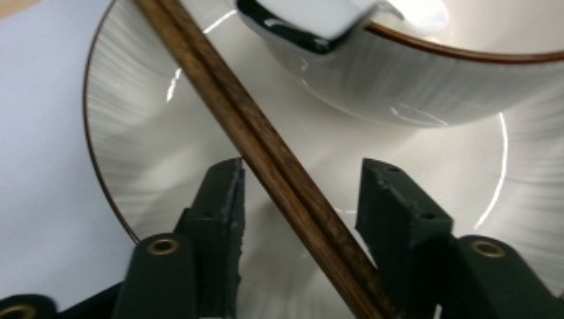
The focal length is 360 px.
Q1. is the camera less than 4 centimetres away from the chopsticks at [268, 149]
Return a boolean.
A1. false

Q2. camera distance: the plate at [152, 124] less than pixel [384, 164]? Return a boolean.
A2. false

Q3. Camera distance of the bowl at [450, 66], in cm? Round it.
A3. around 8 centimetres

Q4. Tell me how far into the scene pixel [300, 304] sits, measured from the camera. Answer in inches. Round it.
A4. around 4 inches

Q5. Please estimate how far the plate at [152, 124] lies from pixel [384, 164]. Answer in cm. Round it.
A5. around 8 centimetres

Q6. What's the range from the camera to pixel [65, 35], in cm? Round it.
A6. around 16 centimetres

